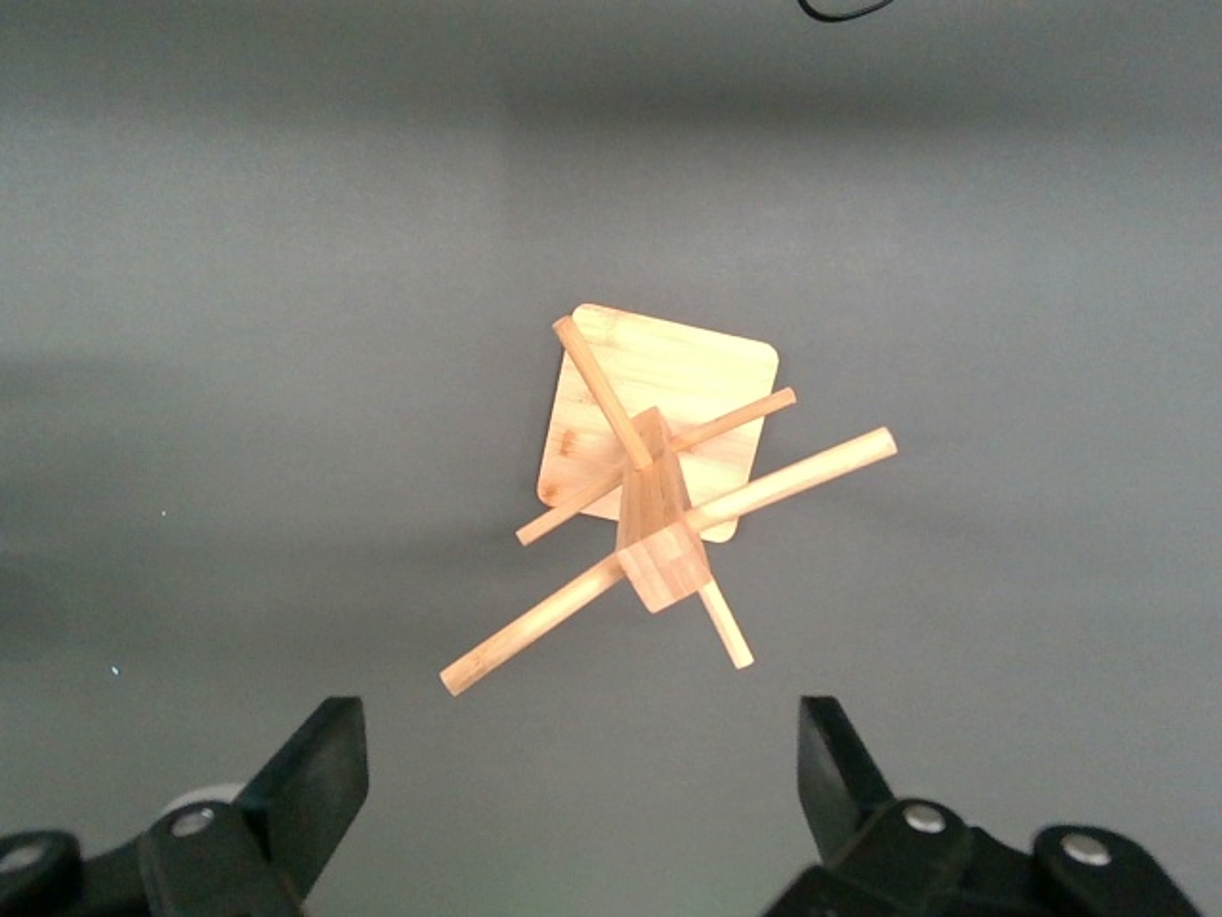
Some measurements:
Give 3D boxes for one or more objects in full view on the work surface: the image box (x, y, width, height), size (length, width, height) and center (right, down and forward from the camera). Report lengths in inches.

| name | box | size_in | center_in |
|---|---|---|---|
| wooden toy chair | [441, 317, 454, 378] | [6.8, 4.9, 13.6] | [0.4, 0.9, 16.6] |

